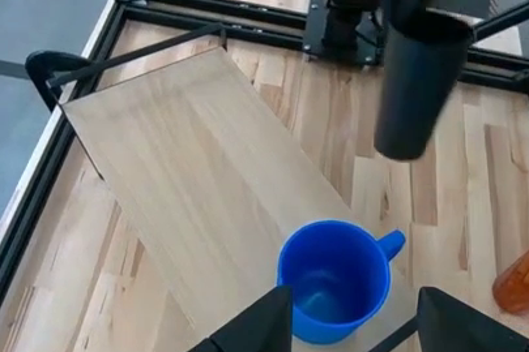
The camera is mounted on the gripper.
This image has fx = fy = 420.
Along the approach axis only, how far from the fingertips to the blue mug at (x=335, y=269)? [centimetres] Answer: ~25.7 centimetres
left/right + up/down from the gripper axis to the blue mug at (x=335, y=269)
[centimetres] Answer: left by 0.1 centimetres, down by 10.7 centimetres
